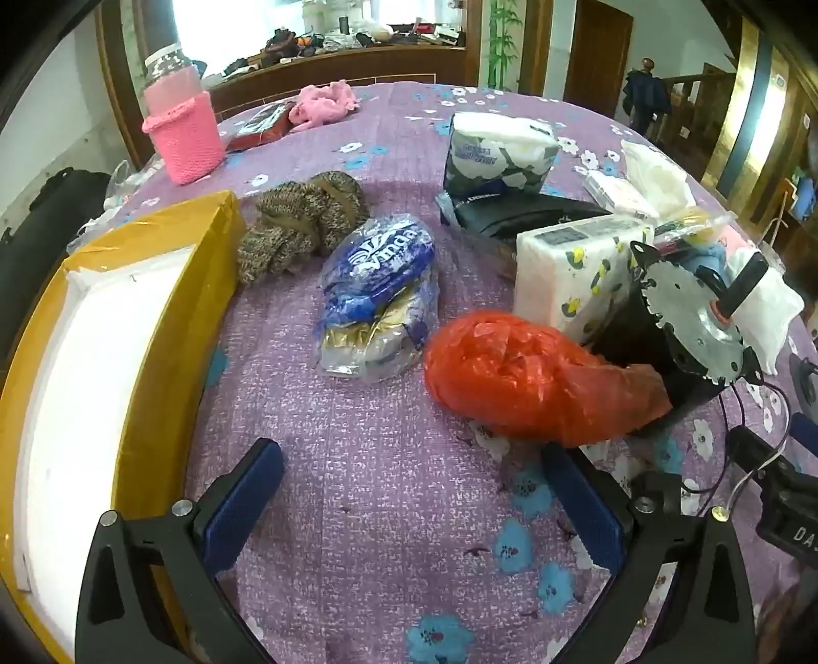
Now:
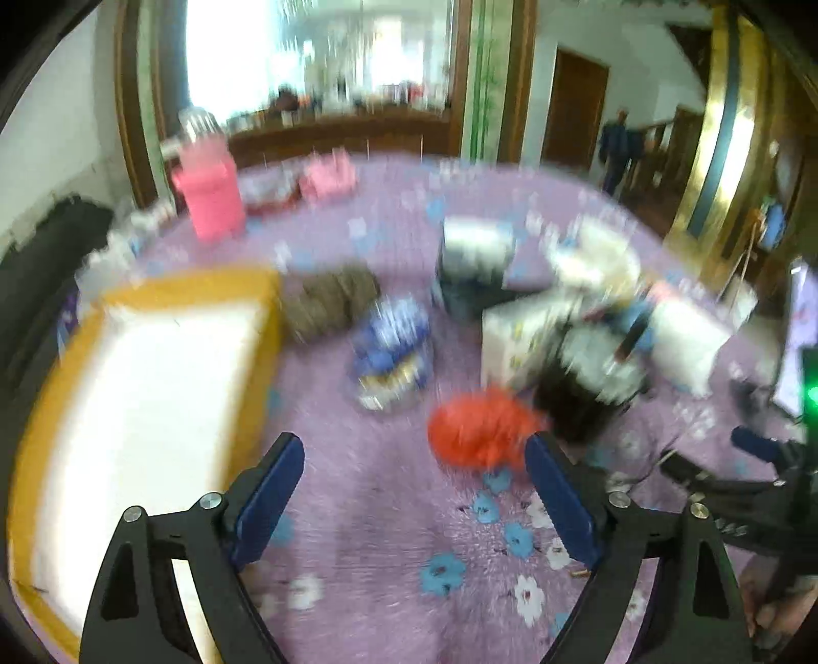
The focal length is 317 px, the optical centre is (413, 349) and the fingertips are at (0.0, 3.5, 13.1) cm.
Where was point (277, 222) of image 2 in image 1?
[261, 155]
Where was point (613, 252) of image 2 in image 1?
[670, 181]
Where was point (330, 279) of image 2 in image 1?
[294, 192]
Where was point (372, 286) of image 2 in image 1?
[354, 201]
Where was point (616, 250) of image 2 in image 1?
[675, 178]
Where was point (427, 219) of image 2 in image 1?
[436, 137]
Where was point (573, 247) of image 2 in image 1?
[617, 176]
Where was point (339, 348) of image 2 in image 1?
[307, 290]
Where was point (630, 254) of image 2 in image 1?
[688, 188]
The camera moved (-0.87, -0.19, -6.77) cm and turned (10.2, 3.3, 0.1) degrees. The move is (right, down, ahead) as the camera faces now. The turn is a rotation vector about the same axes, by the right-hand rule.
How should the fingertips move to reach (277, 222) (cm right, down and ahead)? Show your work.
In image 1: (261, 155)
Lens distortion: too large to triangulate
Depth ≈ 27.3 cm
Right of the camera ≈ -13.4 cm
Down from the camera ≈ -12.5 cm
Offset = (right, down, depth) - fingertips = (-13.4, -12.5, 27.3) - (0.0, 3.5, 13.1) = (-13.4, -16.0, 14.2) cm
Is that point where the fingertips would close? no
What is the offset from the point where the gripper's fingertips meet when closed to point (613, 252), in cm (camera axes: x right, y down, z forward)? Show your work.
In image 1: (670, 181)
Lens distortion: too large to triangulate
Depth ≈ 24.2 cm
Right of the camera ≈ 18.6 cm
Down from the camera ≈ -9.0 cm
Offset = (right, down, depth) - fingertips = (18.6, -9.0, 24.2) - (0.0, 3.5, 13.1) = (18.6, -12.5, 11.1) cm
Is that point where the fingertips would close? no
